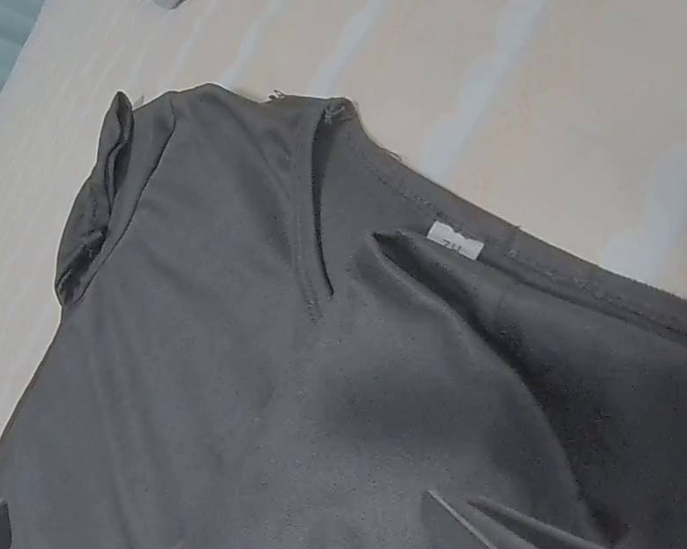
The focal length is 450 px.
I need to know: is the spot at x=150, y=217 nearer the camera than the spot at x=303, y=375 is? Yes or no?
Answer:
No
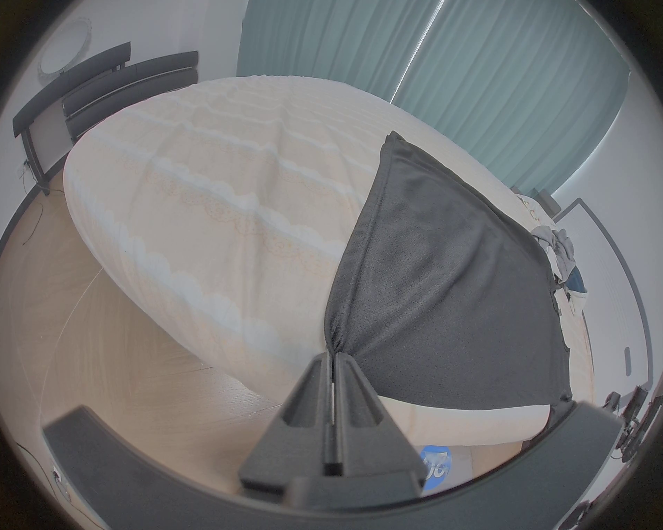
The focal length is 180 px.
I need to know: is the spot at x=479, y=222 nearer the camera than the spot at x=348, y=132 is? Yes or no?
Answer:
Yes
